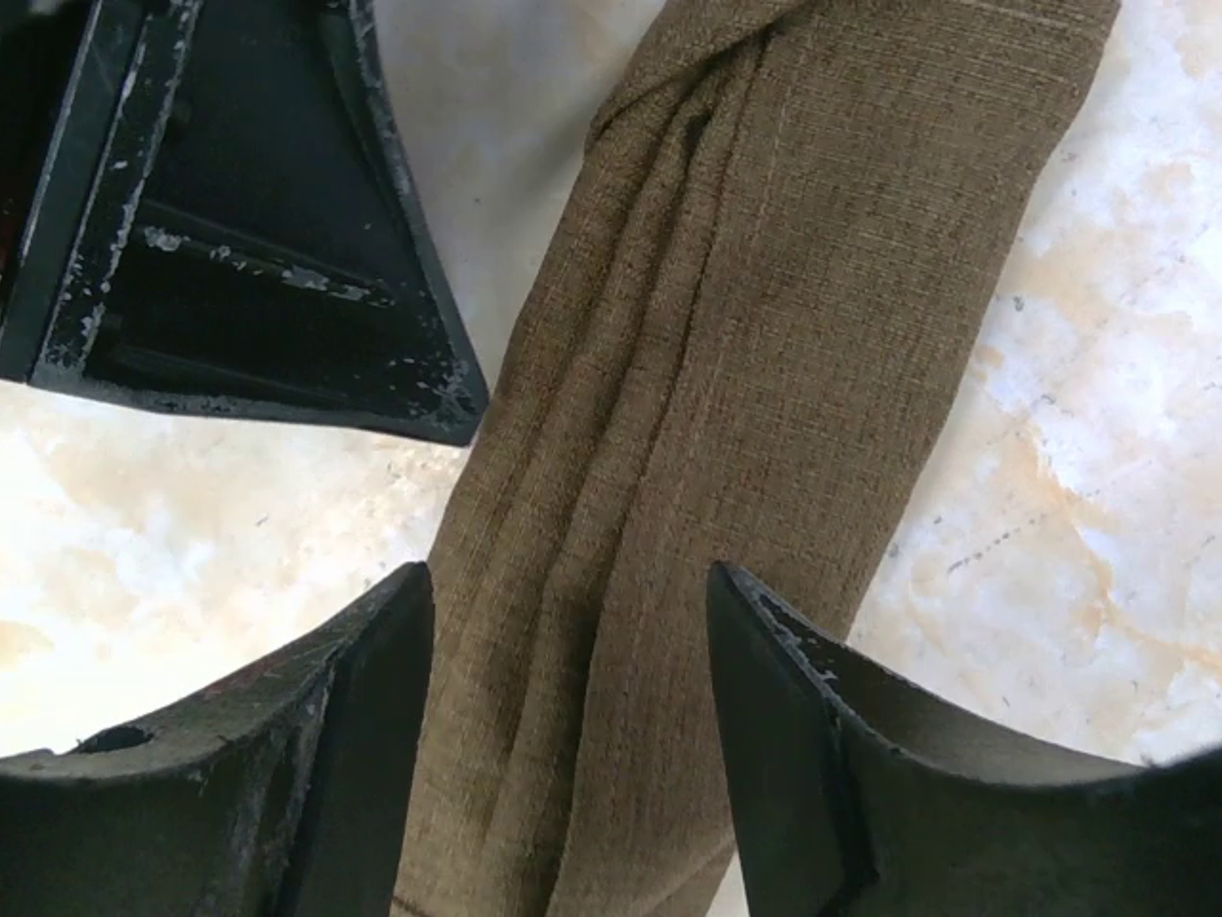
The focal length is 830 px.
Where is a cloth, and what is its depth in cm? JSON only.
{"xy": [829, 132], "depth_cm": 16.2}
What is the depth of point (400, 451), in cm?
19.8
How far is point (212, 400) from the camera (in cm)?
12.7
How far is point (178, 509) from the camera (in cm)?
20.5
